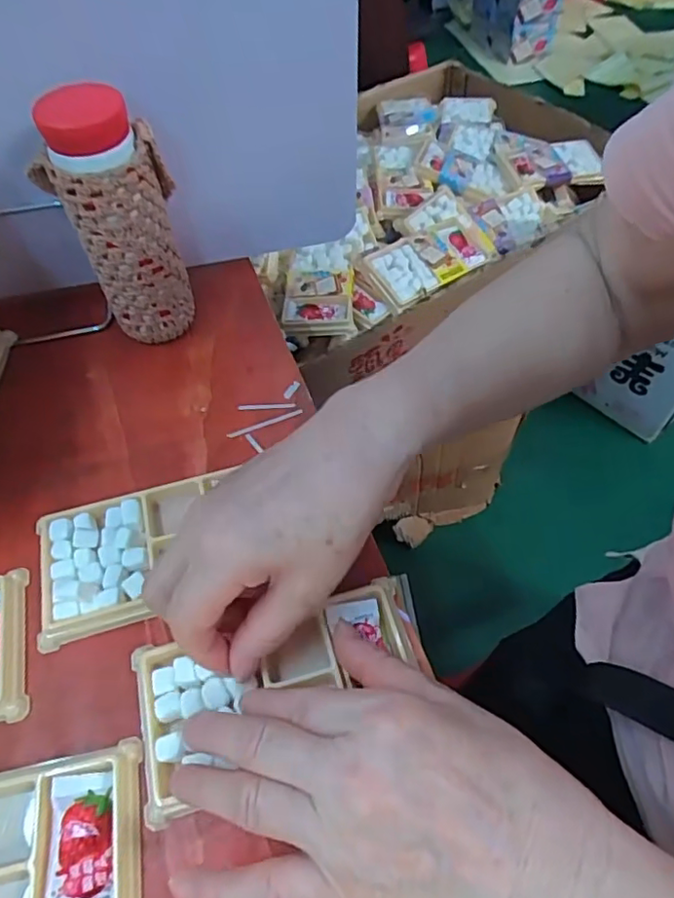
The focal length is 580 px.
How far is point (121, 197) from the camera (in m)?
0.348
